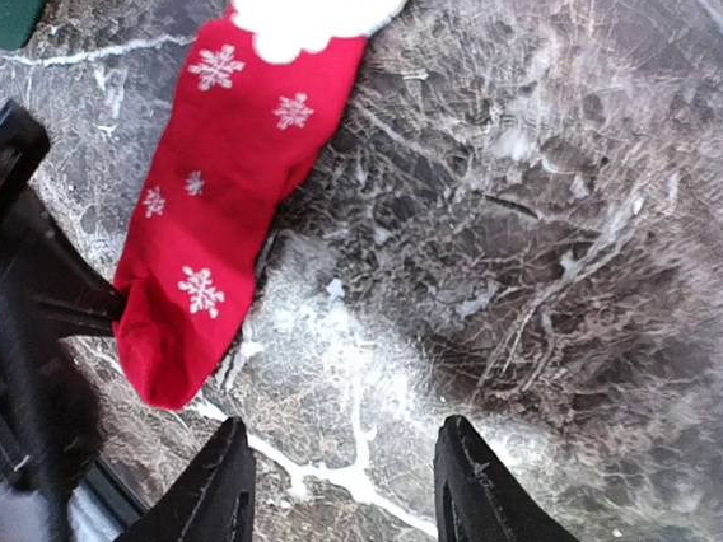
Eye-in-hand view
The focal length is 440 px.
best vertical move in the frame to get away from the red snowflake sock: down
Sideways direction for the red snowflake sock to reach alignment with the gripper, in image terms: right.
